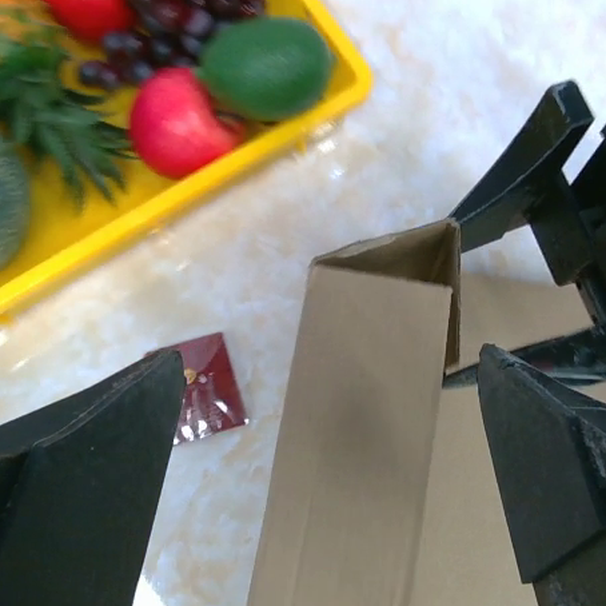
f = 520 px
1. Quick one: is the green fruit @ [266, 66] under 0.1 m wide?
yes
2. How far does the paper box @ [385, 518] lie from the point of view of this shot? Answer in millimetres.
198 mm
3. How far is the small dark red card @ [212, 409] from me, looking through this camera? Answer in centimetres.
38 cm
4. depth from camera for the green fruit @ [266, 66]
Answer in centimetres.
31 cm
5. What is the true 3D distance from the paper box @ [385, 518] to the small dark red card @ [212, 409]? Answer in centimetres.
20 cm
